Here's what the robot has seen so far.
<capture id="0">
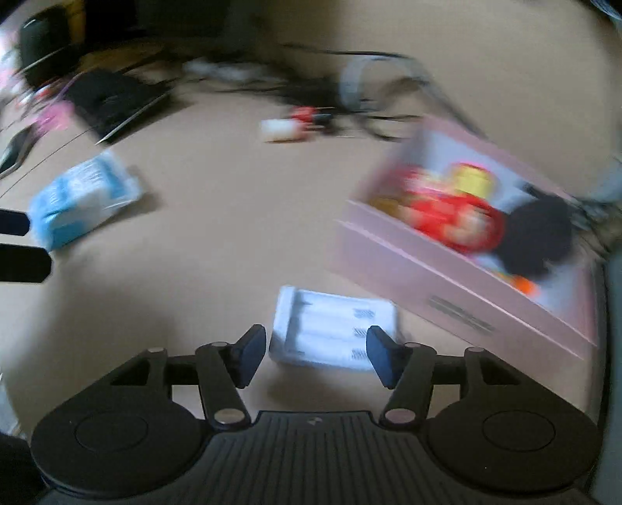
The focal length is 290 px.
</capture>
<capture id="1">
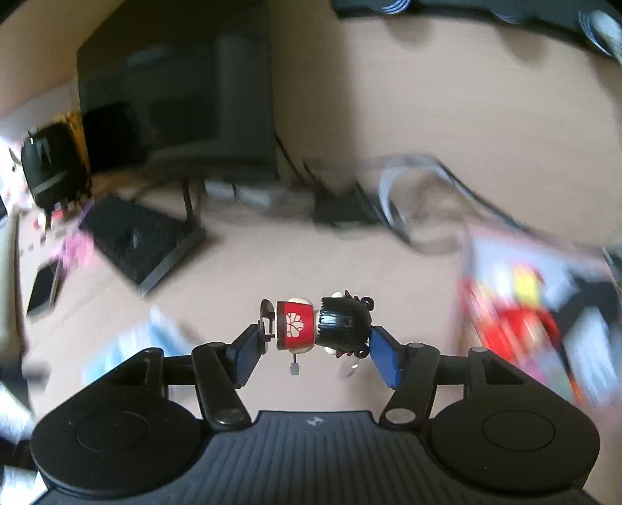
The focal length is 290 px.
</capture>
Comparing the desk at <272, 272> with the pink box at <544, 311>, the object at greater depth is the desk.
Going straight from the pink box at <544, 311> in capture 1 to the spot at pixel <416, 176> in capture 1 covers 0.253 m.
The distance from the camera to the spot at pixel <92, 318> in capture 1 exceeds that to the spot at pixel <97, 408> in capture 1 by 0.255 m.
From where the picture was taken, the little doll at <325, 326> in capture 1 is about 0.132 m away.
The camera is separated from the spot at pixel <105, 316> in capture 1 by 0.305 m.
